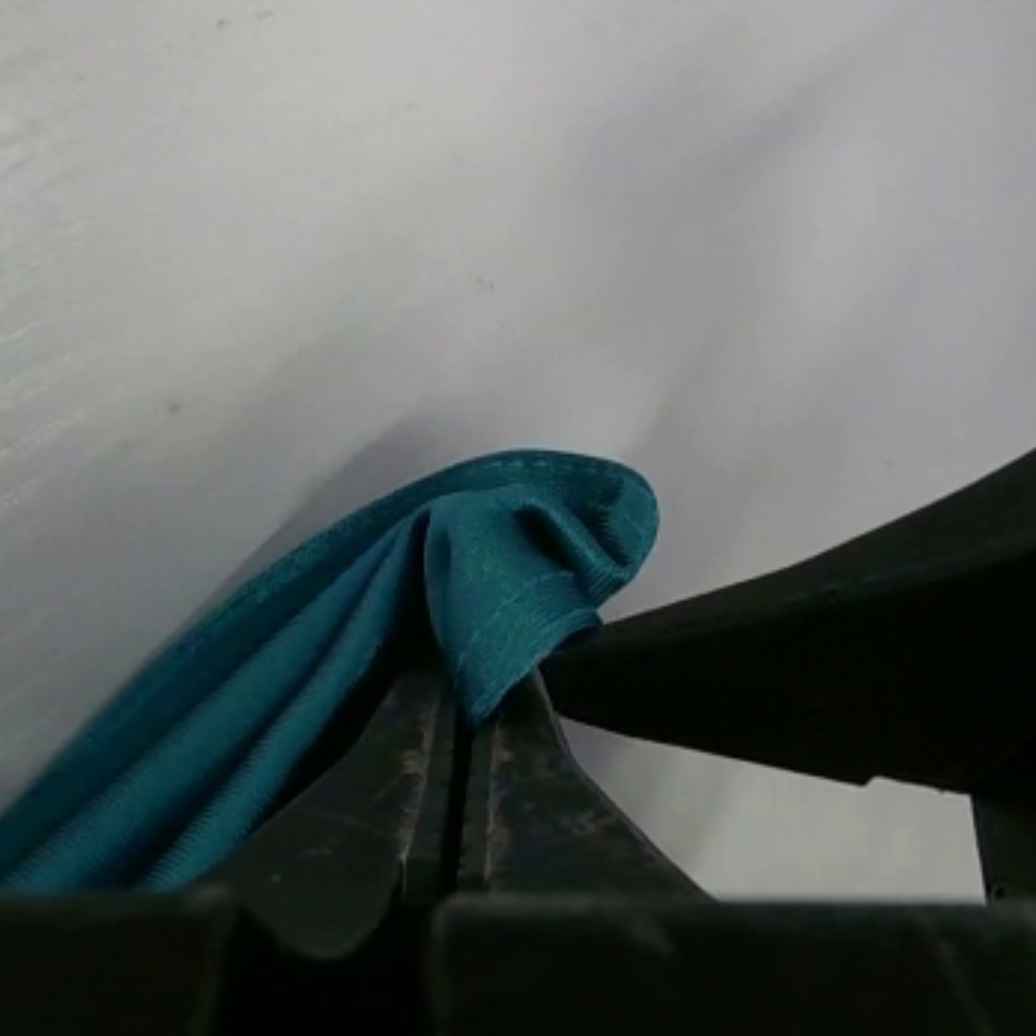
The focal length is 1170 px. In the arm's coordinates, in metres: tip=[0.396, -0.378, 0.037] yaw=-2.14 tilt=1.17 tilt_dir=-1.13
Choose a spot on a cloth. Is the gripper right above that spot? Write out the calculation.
Cloth: pixel (509, 547)
Where the gripper would land: (347, 667)
Gap right in the picture ≈ -0.001 m
Gap up in the picture ≈ 0.017 m
Picture right, in the arm's axes = (cos(yaw), sin(yaw)) = (cos(-2.14), sin(-2.14)) = (-0.539, -0.842)
Picture up, in the arm's axes = (-sin(yaw), cos(yaw)) = (0.842, -0.539)
Move = gap right × picture right + gap up × picture up = -0.001 × (-0.539, -0.842) + 0.017 × (0.842, -0.539) = (0.015, -0.008) m
Target = tip + move = (0.396, -0.378) + (0.015, -0.008) = (0.411, -0.386) m
Distance to move = √(0.015² + (-0.008)²) = 0.017 m
Lined up (within 0.02 m)? 0.017 < 0.02, so yes
